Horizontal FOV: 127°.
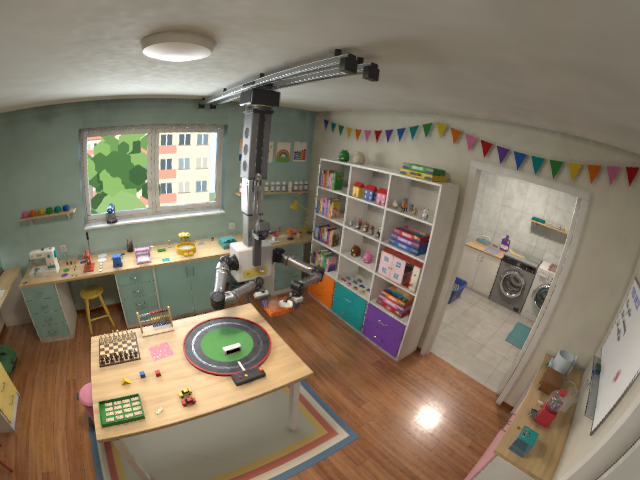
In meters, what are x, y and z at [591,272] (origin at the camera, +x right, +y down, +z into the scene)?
(2.054, 0.246, 1.483)

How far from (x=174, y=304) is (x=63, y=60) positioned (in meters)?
2.719

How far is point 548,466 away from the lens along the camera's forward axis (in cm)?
84.7

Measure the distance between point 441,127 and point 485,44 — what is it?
72.61 inches

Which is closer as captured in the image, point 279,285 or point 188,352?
point 188,352

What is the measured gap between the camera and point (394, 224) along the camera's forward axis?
2.837 m

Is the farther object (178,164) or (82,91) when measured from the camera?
(178,164)

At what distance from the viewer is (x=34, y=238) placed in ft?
6.905

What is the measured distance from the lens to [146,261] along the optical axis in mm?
2657

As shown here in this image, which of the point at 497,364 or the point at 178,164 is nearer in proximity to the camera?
the point at 497,364

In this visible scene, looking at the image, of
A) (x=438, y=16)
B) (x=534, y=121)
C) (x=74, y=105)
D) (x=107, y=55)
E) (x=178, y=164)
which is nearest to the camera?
(x=438, y=16)

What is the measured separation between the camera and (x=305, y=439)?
1844 millimetres

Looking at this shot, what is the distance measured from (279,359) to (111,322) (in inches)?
90.82

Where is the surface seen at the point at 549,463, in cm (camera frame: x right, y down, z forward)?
(125.0, 121.7, 86.3)

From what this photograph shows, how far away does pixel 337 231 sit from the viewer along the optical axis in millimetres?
3432

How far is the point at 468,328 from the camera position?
341.8 centimetres

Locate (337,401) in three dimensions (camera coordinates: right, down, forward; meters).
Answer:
(0.153, 1.416, 2.254)

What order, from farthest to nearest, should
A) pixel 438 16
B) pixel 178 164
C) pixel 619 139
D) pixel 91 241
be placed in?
pixel 178 164, pixel 91 241, pixel 619 139, pixel 438 16

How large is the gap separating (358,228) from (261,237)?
134.3 centimetres

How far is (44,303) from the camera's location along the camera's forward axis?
1958 millimetres

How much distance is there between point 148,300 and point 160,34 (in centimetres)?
274.4

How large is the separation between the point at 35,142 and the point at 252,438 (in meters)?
3.541

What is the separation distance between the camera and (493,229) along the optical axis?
4.527 m
